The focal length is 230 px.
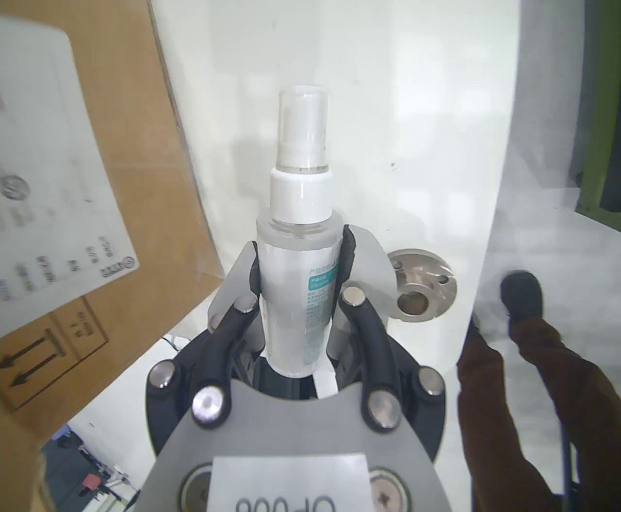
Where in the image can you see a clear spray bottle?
[300,194]

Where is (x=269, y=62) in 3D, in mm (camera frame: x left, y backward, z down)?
(21, -136, -111)

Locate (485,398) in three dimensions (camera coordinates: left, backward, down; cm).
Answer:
(-50.5, -60.2, 42.1)

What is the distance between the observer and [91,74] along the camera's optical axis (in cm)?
11.8

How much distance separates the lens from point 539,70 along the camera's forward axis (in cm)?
49.5

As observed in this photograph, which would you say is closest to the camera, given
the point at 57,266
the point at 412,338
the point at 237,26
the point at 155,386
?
the point at 155,386

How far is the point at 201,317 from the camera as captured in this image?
0.26m

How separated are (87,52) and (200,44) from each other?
0.212 ft

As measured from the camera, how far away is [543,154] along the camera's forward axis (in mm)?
565

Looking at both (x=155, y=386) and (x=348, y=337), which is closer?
(x=155, y=386)

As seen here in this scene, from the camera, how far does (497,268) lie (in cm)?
71.9

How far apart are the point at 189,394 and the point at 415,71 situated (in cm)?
16.8

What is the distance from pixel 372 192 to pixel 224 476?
0.14 meters

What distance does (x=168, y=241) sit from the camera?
6.55 inches

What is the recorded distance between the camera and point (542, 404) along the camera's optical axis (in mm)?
843

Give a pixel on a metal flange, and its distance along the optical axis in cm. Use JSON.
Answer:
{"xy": [420, 286], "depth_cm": 14.9}

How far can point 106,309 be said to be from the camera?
0.412 feet

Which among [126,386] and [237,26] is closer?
[237,26]

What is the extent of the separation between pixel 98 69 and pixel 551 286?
109.1cm
